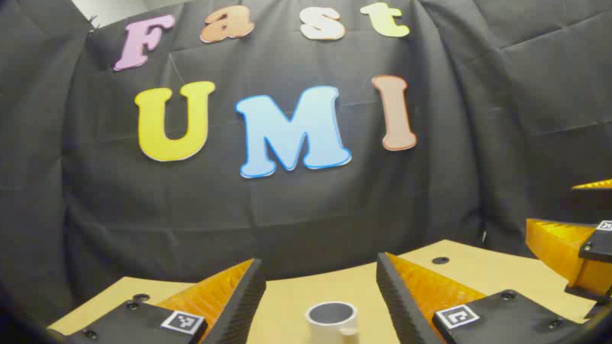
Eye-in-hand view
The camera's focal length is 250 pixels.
Camera-to-surface at (113, 111) range? Use centimeters. Answer: Maybe 54.1 cm.
How far off is the surface at (133, 84) from whoever took this picture? Use centimeters. Answer: It's 55.1 cm away.
From the camera, how far is the surface at (233, 227)? Use centimeters. Answer: Approximately 57.8 cm.
If I'm looking through this camera, how far away is the surface at (324, 229)? Use centimeters. Answer: Maybe 59.9 cm.
What's the spatial distance between the surface at (145, 117) and the surface at (233, 227)? Use centimeters. Answer: Approximately 42.1 cm.
